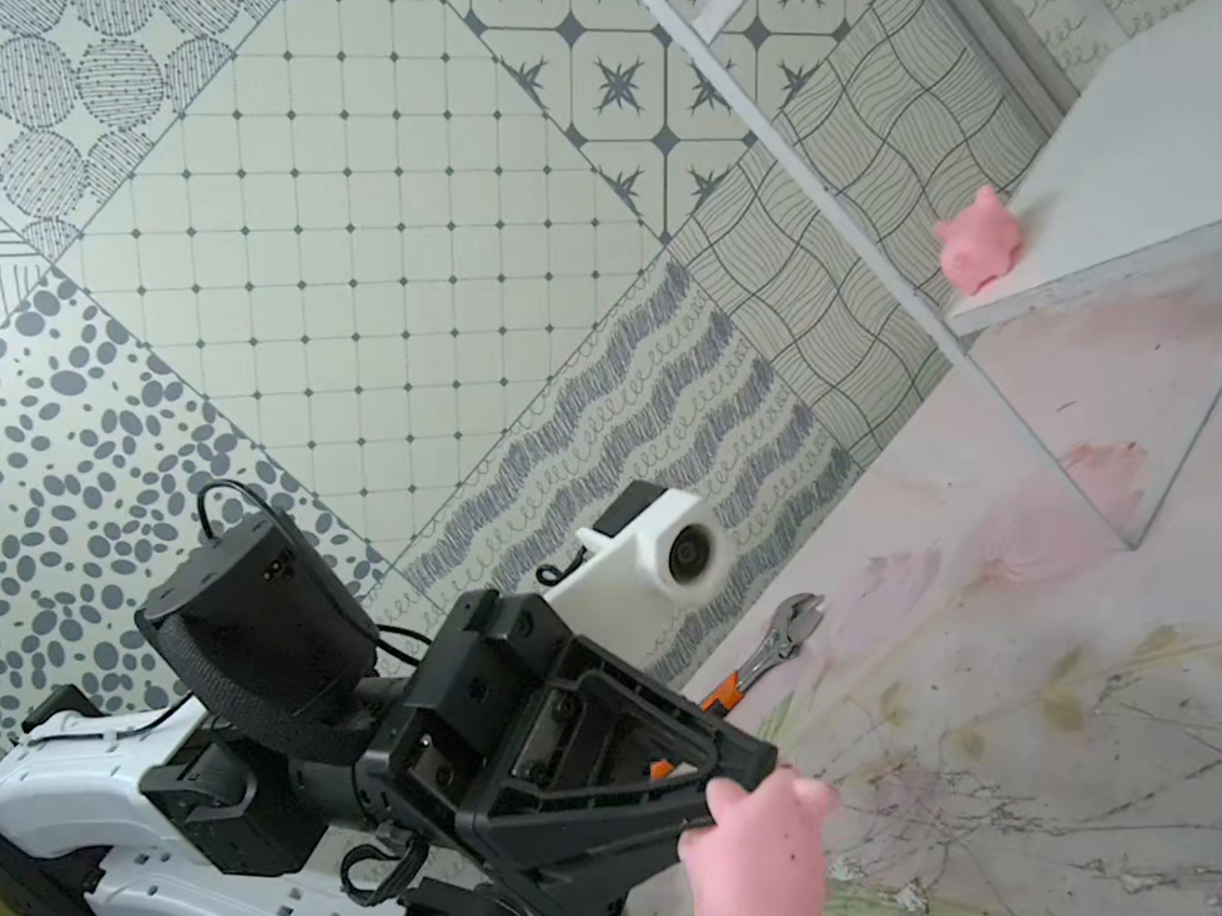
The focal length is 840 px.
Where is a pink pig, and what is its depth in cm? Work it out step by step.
Position in the image: (752, 862)
Opposite edges: (679, 848), (825, 868)
Size in the image = √((825 − 679)² + (868 − 848)²) = 147 px
Physical size ≈ 3.5 cm
Distance = focal length × physical size ÷ size in the image = 840 × 3.5 ÷ 147 = 20.0 cm
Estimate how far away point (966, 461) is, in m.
0.63
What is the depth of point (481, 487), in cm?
73.3
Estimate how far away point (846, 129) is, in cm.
74.8
